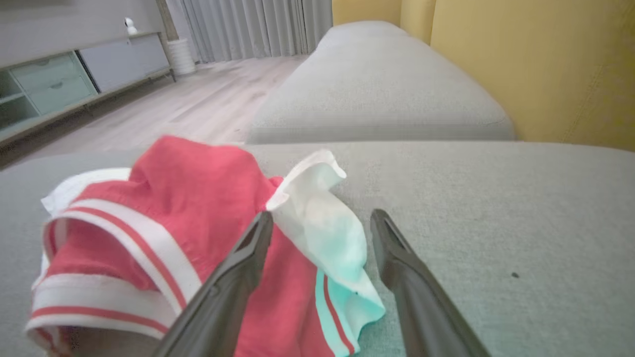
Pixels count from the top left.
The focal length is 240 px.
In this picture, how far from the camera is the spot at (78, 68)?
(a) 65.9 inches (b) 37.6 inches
(a) 65.9 inches

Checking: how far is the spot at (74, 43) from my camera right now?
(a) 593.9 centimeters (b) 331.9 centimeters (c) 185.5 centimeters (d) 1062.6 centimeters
(c) 185.5 centimeters

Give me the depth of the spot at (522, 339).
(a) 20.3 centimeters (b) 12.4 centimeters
(b) 12.4 centimeters

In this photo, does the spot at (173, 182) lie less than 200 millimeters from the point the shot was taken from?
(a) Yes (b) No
(a) Yes

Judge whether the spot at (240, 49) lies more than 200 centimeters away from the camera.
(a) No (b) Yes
(b) Yes

